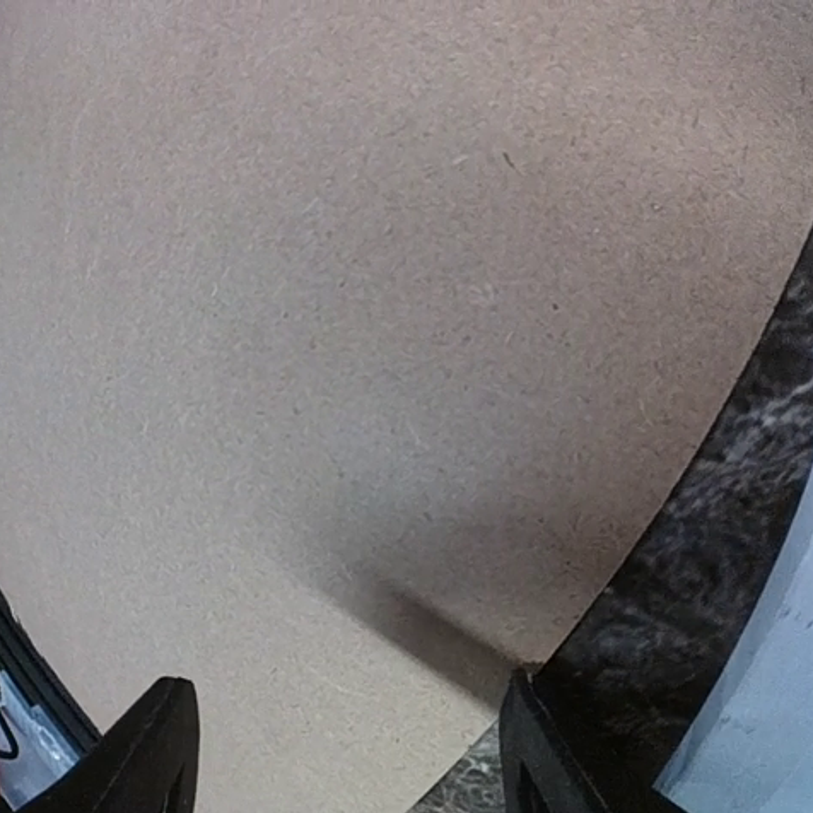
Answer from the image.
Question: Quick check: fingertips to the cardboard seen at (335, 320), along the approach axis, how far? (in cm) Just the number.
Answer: 3.8

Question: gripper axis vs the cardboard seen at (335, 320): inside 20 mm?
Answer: nope

